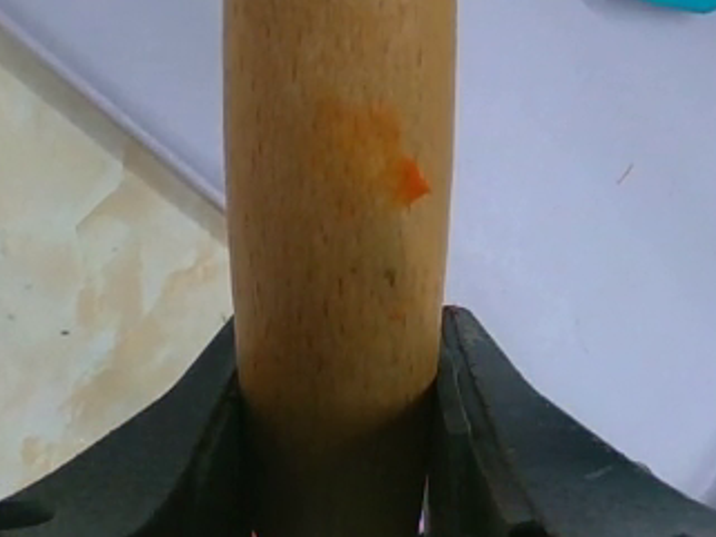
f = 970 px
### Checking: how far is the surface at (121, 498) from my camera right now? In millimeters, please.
Looks like 80 mm.

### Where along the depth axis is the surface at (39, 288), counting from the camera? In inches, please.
Maybe 9.6 in.

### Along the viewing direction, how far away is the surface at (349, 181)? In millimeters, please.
Around 94 mm.

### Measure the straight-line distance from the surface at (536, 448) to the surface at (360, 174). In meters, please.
Roughly 0.032 m in a straight line.

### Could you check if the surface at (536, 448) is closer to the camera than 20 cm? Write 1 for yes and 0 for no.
1

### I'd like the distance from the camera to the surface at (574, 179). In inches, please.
The camera is 11.7 in from the surface at (574, 179).

